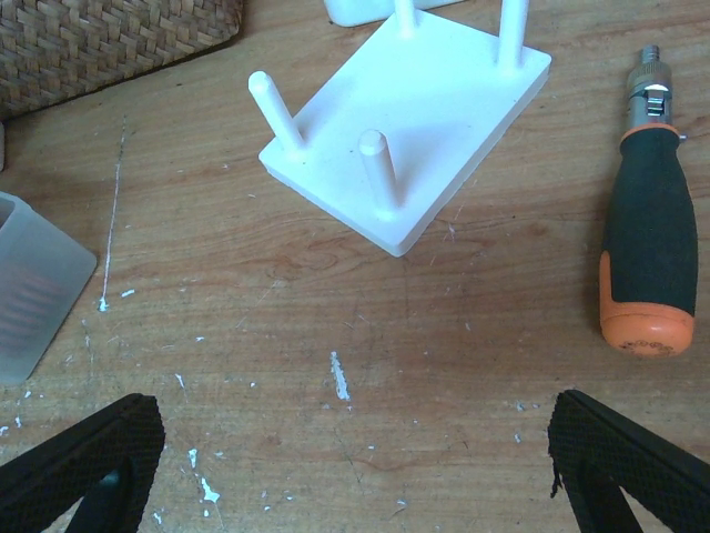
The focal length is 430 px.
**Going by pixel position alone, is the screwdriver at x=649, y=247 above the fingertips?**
Yes

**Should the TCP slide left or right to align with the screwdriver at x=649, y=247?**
Right

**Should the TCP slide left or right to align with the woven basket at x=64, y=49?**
Left

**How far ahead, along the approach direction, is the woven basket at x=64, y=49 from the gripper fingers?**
About 11.8in

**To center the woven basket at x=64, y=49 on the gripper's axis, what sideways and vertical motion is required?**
Left 9.1in, up 2.8in

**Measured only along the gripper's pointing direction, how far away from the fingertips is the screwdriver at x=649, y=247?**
About 4.1in

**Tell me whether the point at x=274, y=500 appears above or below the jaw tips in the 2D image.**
Below

